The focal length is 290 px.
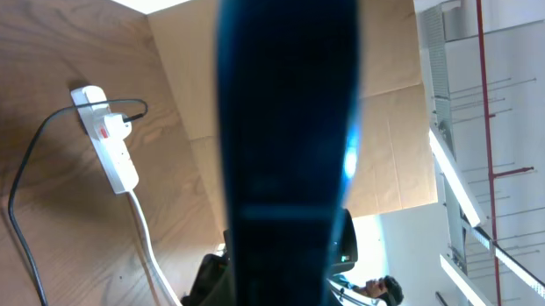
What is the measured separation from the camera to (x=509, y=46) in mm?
2776

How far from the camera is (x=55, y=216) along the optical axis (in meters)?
0.420

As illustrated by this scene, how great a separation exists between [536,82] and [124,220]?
385.9cm

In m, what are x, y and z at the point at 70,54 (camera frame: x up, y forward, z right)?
(0.181, 0.528, -0.372)

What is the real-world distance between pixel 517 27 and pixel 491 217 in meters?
2.029

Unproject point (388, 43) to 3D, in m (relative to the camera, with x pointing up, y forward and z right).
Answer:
(0.321, 0.826, 0.339)

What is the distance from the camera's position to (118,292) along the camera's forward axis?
505 millimetres

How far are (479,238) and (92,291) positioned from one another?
3805 millimetres

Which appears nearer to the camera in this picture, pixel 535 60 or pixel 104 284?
pixel 104 284

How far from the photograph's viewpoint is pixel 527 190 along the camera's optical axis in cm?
310.7

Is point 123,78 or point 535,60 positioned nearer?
point 123,78

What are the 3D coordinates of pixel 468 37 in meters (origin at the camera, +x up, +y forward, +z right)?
(1.162, 2.802, 1.964)

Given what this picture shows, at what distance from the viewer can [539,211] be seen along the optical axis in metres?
3.153

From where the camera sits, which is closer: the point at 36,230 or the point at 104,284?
the point at 36,230

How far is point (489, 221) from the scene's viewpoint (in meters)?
3.224

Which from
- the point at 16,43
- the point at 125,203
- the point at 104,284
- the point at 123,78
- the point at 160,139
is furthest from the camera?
the point at 160,139

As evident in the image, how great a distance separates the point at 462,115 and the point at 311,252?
3.571 metres

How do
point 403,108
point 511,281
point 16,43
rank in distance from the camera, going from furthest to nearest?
point 511,281 → point 403,108 → point 16,43

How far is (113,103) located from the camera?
0.619 m

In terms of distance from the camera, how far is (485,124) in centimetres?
297.7

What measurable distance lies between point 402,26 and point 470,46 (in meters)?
2.671

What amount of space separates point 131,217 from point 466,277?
152.81 inches

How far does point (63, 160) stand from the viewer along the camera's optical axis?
0.457 metres
